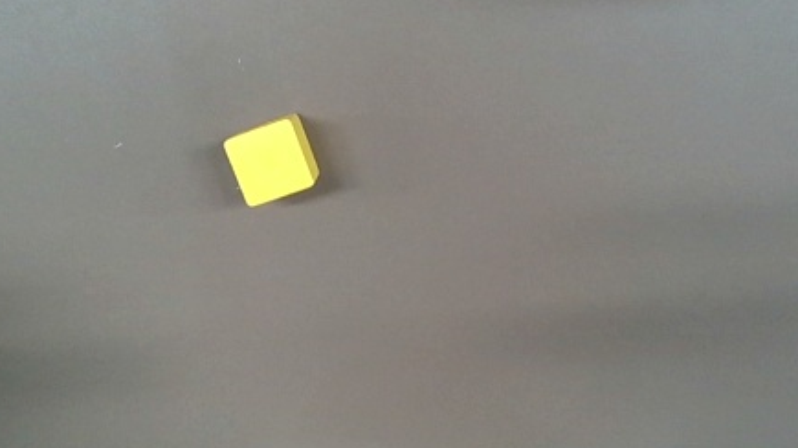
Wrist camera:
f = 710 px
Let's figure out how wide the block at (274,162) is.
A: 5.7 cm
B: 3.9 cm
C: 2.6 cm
A: 5.7 cm
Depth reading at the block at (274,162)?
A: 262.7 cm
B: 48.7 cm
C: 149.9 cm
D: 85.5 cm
B: 48.7 cm
